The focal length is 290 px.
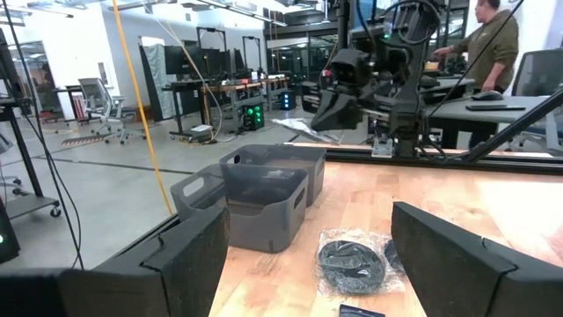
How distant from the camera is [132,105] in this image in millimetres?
5014

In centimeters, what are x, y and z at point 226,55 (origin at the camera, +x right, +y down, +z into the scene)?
(-91.3, -169.6, 452.1)

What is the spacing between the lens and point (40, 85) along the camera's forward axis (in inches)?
180.67

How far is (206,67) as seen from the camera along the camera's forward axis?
4112 mm

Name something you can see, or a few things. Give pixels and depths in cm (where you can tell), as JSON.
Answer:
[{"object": "person", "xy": [497, 44]}, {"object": "bin", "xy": [264, 194], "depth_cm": 52.7}]

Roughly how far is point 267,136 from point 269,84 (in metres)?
1.393

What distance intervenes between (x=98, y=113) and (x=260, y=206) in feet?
15.919

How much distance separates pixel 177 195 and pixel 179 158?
3085mm

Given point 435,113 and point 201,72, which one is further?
point 201,72

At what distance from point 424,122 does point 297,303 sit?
54.7 cm

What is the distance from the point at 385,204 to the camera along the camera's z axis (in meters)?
0.528

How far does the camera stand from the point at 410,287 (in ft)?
1.091

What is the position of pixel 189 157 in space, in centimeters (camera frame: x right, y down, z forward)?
(-111.2, -5.3, 335.6)

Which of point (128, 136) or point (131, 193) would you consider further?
point (128, 136)

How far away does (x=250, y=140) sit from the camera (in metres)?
3.891

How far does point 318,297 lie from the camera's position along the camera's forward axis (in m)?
0.325

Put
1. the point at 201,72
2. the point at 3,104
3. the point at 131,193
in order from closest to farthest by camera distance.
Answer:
the point at 3,104 → the point at 131,193 → the point at 201,72

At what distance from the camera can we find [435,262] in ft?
0.260
